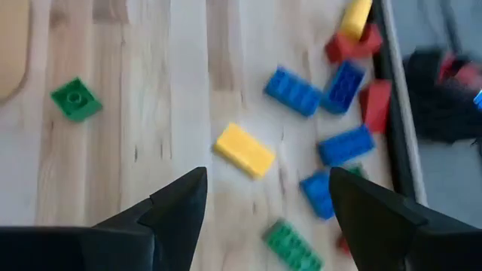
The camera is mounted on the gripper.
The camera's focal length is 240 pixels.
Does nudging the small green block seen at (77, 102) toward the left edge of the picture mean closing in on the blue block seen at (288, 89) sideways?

No

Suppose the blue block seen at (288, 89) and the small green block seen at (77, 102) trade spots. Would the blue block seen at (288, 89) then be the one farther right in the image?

No

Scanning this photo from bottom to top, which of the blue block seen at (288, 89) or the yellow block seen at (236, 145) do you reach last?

The blue block

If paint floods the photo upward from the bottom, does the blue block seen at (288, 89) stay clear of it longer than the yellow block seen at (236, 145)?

Yes

